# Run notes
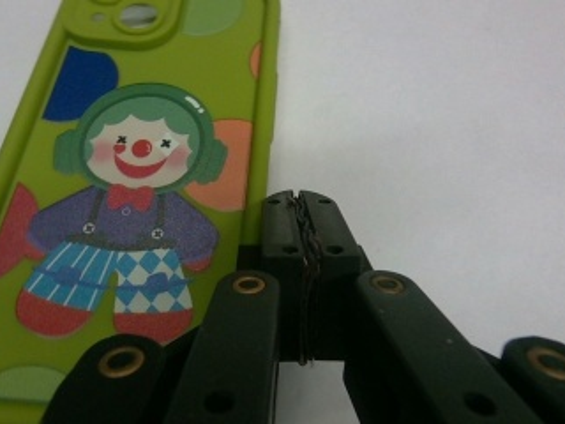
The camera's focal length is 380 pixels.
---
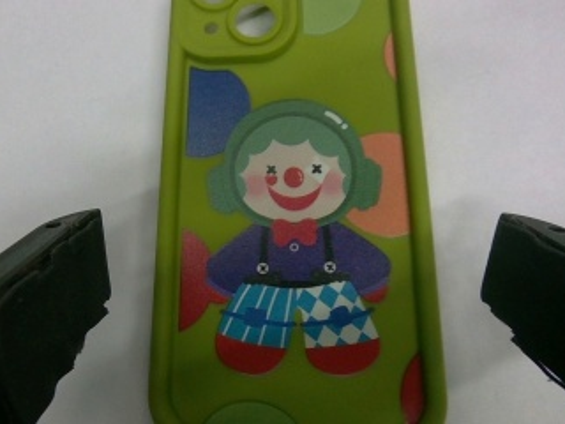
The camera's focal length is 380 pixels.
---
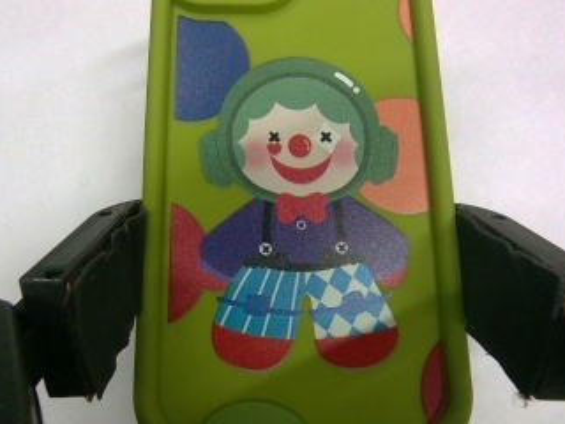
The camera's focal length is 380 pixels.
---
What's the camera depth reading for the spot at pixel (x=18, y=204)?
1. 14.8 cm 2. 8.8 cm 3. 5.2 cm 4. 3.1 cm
1
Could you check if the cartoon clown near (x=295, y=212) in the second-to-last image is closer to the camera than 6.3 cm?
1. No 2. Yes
1
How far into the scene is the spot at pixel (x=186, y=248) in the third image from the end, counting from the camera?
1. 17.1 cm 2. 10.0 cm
2
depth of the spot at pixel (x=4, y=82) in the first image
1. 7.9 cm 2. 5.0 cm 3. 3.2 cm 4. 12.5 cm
4
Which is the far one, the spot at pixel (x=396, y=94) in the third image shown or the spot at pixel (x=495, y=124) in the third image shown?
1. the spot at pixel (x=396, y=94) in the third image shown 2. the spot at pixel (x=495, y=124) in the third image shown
2
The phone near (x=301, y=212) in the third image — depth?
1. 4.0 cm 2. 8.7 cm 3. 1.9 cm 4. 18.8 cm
2
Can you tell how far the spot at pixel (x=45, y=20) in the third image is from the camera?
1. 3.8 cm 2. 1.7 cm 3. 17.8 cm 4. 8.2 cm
3
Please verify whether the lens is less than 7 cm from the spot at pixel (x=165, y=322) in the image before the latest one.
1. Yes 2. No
2
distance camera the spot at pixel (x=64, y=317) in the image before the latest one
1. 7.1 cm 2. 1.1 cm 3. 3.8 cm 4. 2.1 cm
1
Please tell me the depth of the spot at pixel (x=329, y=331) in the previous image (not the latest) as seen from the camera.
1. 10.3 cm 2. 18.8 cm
1
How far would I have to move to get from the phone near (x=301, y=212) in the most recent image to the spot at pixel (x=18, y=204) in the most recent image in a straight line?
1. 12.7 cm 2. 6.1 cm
1
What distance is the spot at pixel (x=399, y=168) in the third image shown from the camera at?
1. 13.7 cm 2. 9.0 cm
2
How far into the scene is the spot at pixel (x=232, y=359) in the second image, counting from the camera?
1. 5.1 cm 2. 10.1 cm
2
